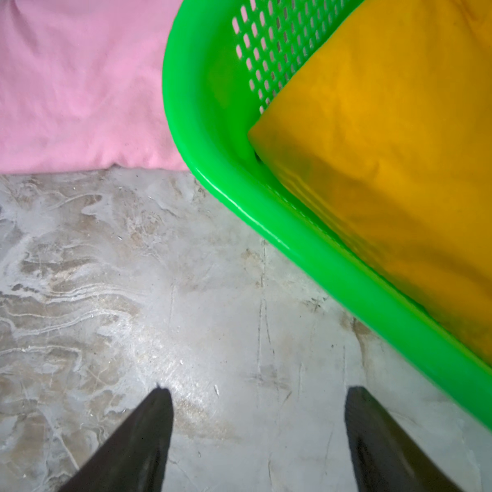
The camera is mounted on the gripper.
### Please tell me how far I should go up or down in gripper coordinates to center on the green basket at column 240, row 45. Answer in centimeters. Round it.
up 11 centimeters

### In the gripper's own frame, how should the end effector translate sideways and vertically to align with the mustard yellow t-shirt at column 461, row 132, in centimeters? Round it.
right 13 centimeters, up 7 centimeters

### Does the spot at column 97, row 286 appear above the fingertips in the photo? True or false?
true

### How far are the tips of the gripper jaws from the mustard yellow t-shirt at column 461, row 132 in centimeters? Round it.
about 20 centimeters

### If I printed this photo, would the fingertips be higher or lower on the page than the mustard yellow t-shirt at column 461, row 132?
lower

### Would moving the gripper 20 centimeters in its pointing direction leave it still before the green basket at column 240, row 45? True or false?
false

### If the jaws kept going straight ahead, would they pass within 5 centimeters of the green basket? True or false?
false

